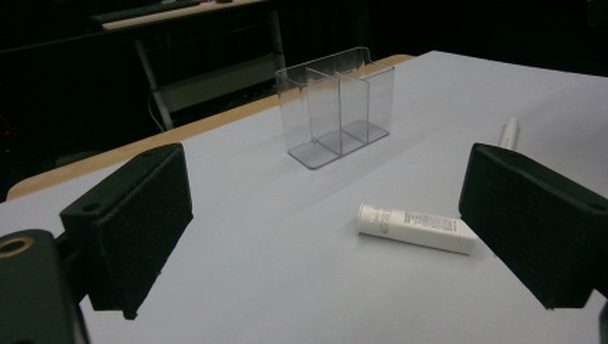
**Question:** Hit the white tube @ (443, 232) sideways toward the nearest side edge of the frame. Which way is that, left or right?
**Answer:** right

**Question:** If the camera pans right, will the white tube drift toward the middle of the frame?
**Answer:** yes

